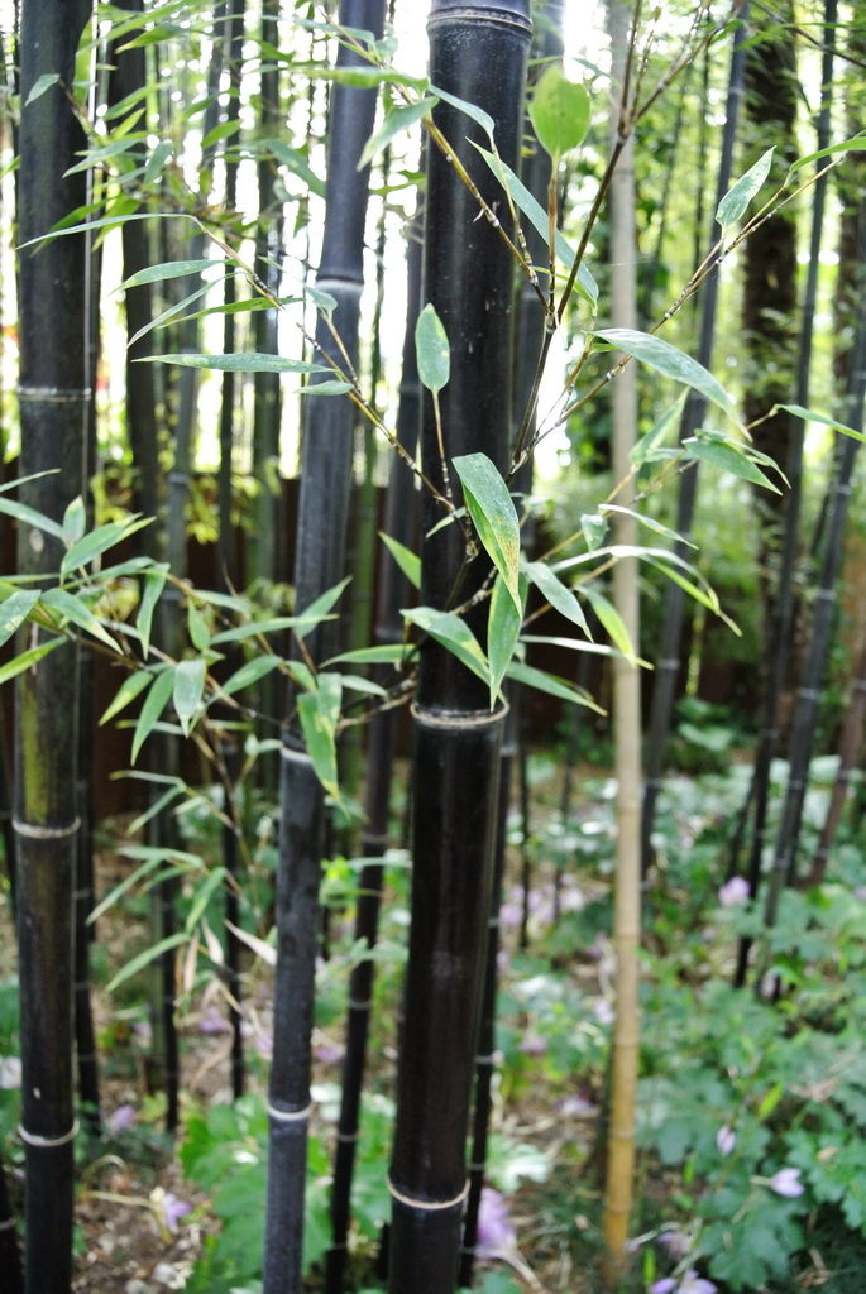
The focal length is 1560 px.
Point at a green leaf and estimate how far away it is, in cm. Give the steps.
Position in the image: (242, 364)
Opposite edges: (142, 359), (330, 369)
Span in pixels = √((330 − 142)² + (369 − 359)²) = 188 px
Real span ≈ 8.4 cm
Distance from the camera = focal length × real span ÷ span in pixels = 1560 × 8.4 ÷ 188 = 69.7 cm
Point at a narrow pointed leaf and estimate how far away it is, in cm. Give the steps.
Position in the image: (492, 517)
Opposite edges: (472, 454), (522, 613)
Span in pixels = √((522 − 472)² + (613 − 454)²) = 167 px
Real span ≈ 7.1 cm
Distance from the camera = focal length × real span ÷ span in pixels = 1560 × 7.1 ÷ 167 = 66.3 cm
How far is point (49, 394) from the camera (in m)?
0.908
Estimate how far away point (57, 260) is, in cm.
88.8
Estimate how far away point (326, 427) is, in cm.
91.1
